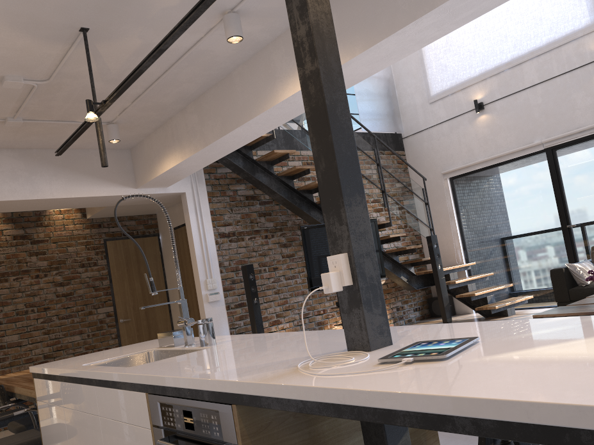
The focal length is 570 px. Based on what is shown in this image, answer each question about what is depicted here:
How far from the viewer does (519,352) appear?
124cm

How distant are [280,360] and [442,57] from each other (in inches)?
296

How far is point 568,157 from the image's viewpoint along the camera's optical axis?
710 cm

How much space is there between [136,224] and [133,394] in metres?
6.11

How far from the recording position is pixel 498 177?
788cm

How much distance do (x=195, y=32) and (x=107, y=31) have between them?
55cm

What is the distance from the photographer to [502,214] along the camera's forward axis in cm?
787

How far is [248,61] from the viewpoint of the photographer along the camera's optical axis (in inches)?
173

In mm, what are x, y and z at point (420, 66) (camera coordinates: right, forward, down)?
(1892, 8716, -2390)

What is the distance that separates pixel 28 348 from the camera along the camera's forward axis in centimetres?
692

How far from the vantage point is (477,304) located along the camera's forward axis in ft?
25.2

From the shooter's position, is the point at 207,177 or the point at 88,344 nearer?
the point at 207,177

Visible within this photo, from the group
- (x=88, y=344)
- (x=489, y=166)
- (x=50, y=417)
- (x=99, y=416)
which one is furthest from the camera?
(x=489, y=166)

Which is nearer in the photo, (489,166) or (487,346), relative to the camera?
(487,346)

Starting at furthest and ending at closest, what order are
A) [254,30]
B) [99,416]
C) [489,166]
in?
[489,166] → [254,30] → [99,416]

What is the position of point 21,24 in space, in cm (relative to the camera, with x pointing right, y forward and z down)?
(-158, 332, -114)

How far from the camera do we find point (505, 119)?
7.65 metres

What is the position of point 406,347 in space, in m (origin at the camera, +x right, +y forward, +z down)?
(0.29, 1.51, 0.34)

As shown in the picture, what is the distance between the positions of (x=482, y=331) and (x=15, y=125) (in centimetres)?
447

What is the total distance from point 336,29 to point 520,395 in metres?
3.09

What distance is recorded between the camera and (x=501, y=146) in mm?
7735

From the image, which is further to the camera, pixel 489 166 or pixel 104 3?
pixel 489 166

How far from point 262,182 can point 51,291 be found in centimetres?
306
